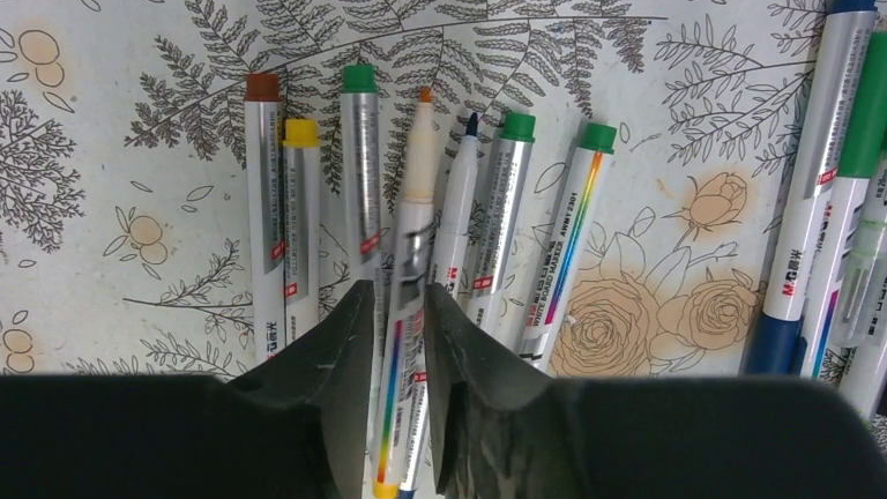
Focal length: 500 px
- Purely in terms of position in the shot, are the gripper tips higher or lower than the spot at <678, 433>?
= higher
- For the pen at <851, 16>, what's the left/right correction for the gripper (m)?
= 0.127 to the right
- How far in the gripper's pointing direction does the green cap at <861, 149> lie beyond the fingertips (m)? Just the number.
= 0.031
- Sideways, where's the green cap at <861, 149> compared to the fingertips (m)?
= 0.137 to the right
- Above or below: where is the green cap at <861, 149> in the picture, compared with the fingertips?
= above
